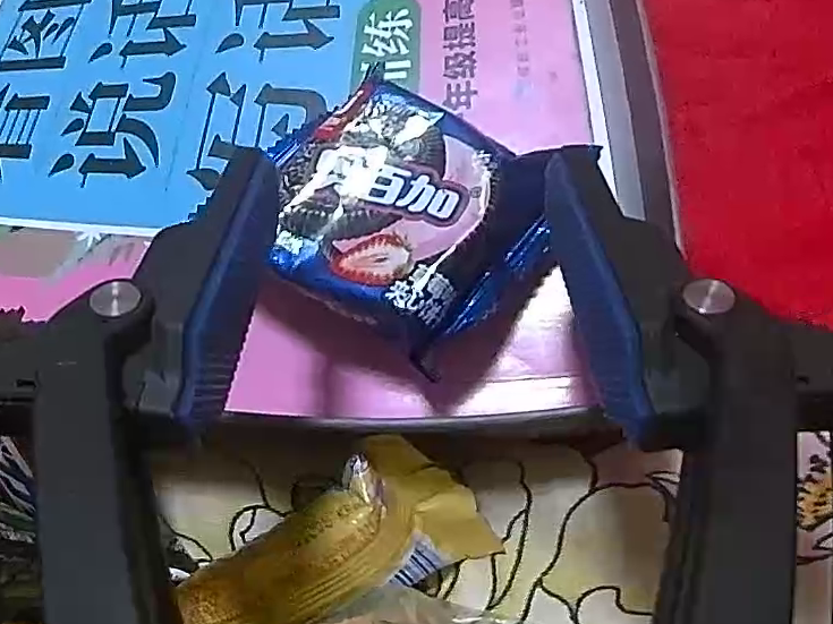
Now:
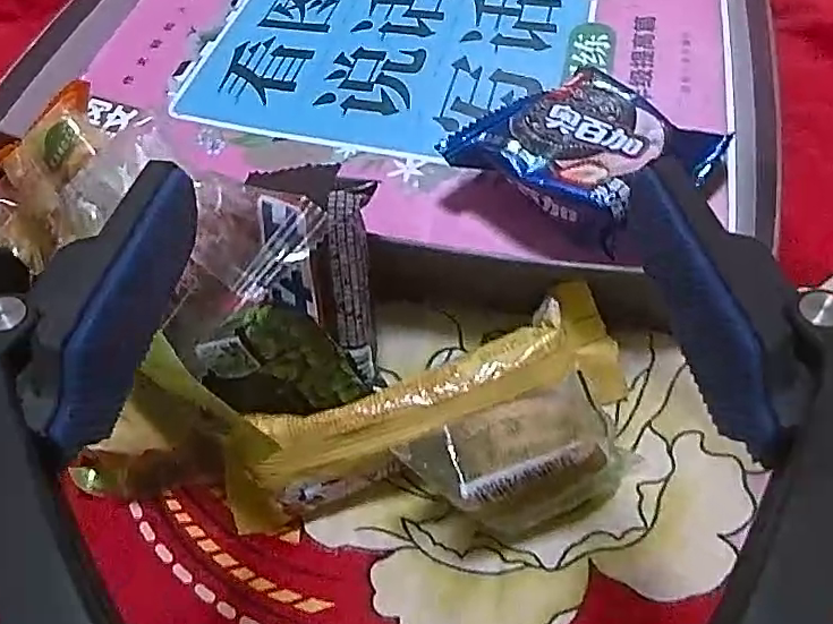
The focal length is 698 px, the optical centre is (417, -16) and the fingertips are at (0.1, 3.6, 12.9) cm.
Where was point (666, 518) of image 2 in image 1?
out of view
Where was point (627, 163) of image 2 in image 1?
[437, 235]
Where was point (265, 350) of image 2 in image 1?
out of view
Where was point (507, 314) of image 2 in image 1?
[318, 455]
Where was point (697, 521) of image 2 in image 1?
out of view
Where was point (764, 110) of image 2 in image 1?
[638, 85]
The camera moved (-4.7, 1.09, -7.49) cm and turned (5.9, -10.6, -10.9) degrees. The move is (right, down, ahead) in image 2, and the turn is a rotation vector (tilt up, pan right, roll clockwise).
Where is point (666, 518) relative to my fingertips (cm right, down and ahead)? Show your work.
In image 1: out of view, so can't triangulate
Depth: about 13.0 cm
Right of the camera: about 6.3 cm
Down from the camera: about 13.6 cm
From the fingertips = (right, down, depth) - fingertips = (6.3, 13.6, 13.0) - (0.1, 3.6, 12.9) = (6.2, 10.0, 0.1) cm
Would closing now pinch that exact spot? no
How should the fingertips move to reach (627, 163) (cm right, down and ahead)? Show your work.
In image 1: (437, 235)
Lens distortion: small
Corrected for the turn = (437, 235) rotated by (-5.9, 10.6, 10.9) degrees = (513, 336)
Parallax in y = 336 - 163 = 173 px
Pixels from centre = 336 - (-16) = 352 px
Depth = (focal length * move down - pixels from centre * move ahead) / parallax = (698 * 1.09 - 352 * (-7.49)) / 173 = (760.82 - (-2636.48)) / 173 = 3397.3 / 173 = 19.6 cm
Right of the camera: about 6.3 cm
Down from the camera: about 5.4 cm
From the fingertips = (right, down, depth) - fingertips = (6.3, 5.4, 19.6) - (0.1, 3.6, 12.9) = (6.2, 1.8, 6.7) cm
Would closing now pinch that exact spot? no
